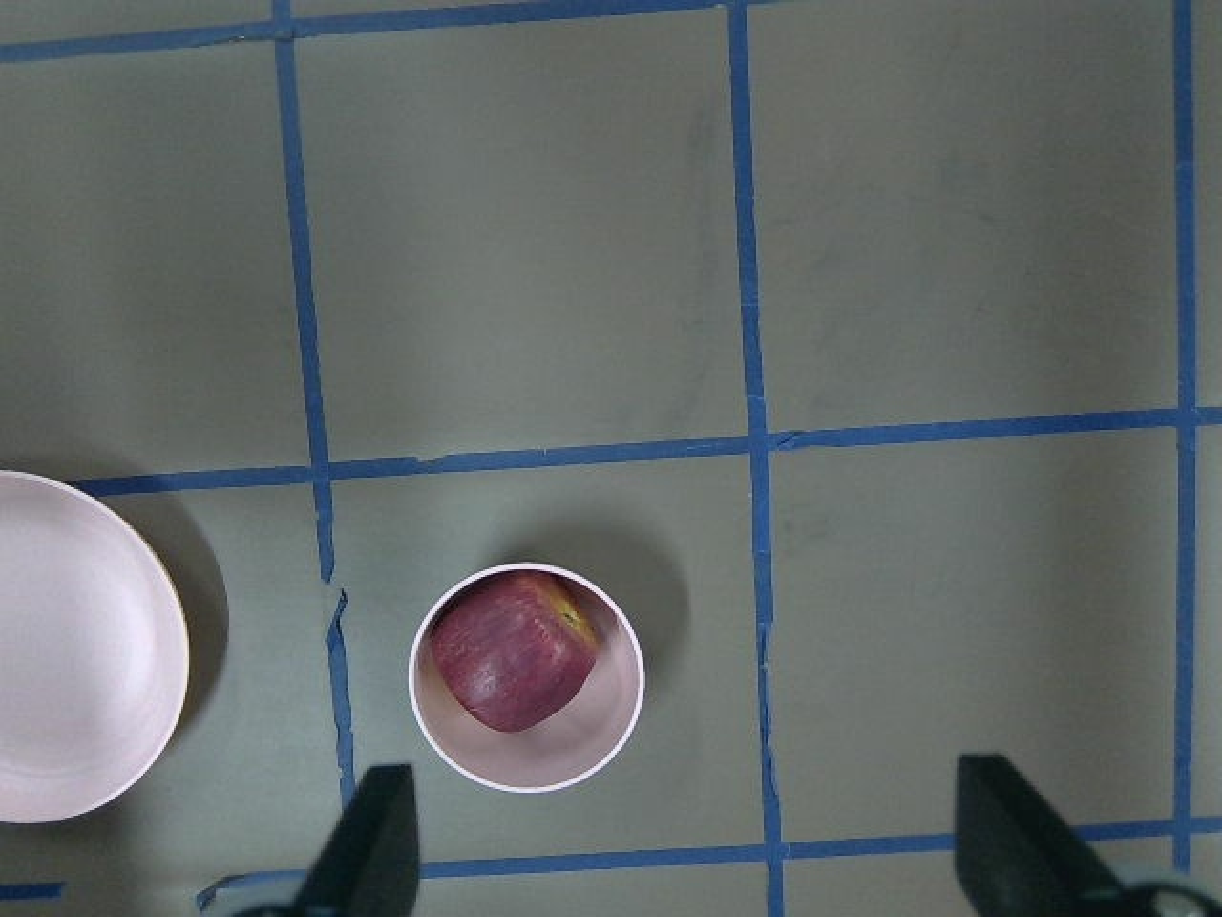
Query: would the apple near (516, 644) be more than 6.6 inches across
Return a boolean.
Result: false
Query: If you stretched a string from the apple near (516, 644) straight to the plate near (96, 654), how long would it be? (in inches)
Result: Between the apple near (516, 644) and the plate near (96, 654), the distance is 9.5 inches.
